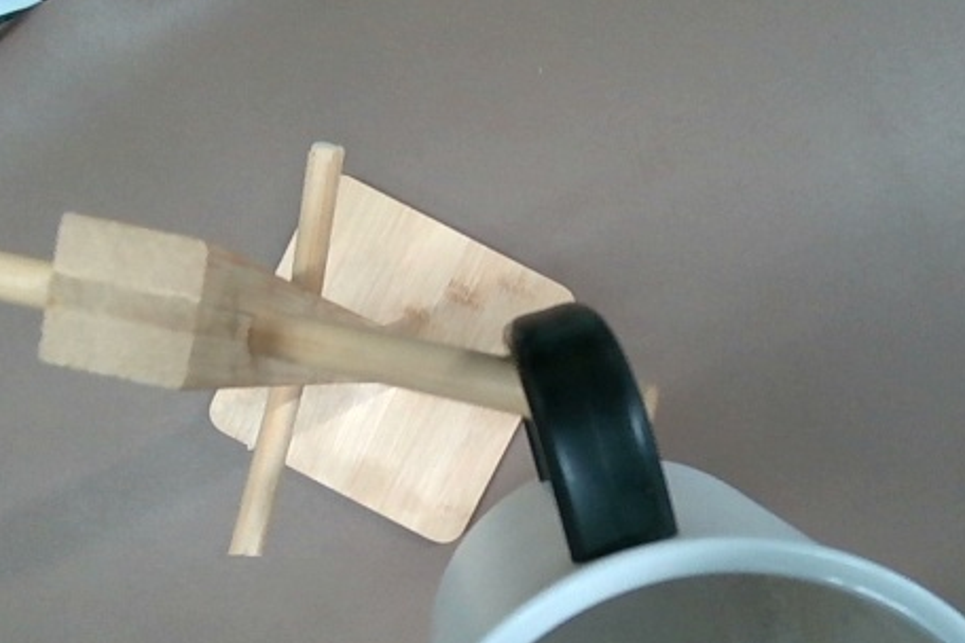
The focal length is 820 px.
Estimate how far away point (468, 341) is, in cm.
46.2
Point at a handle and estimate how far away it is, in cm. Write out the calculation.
Position in the image: (589, 430)
Edges: (552, 307), (624, 549)
Apparent size = sqrt((624 - 552)^2 + (549 - 307)^2) = 252 px
Real size: about 3.9 cm
Depth = focal length * real size / apparent size = 820 * 3.9 / 252 = 12.7 cm
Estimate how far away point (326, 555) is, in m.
0.479
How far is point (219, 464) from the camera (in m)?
0.478
